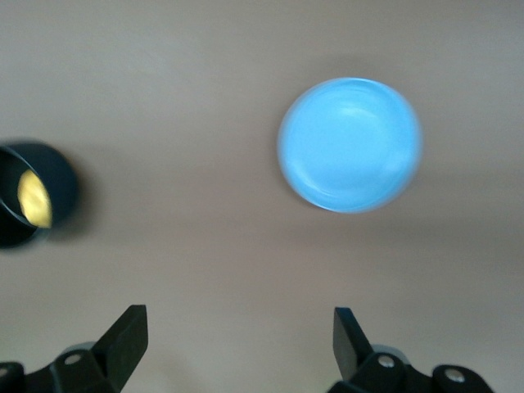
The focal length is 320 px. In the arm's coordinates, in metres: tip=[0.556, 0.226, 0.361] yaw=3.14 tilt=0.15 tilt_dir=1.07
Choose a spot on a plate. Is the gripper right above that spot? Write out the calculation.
Plate: at (350, 145)
Spot straight below the gripper: (270, 179)
Gap right in the image ≈ 0.124 m
Gap up in the image ≈ 0.055 m
Image right, in the arm's axes = (cos(yaw), sin(yaw)) = (cos(3.14), sin(3.14)) = (-1.000, 0.002)
Image up, in the arm's axes = (-sin(yaw), cos(yaw)) = (-0.002, -1.000)
Move = gap right · image right + gap up · image up = 0.124 · (-1.000, 0.002) + 0.055 · (-0.002, -1.000) = (-0.124, -0.055) m
Goal = tip + move = (0.556, 0.226) + (-0.124, -0.055) = (0.432, 0.171) m
Distance to move = √((-0.124)² + (-0.055)²) = 0.136 m
Lined up (within 0.02 m)? 0.136 ≥ 0.02, so no
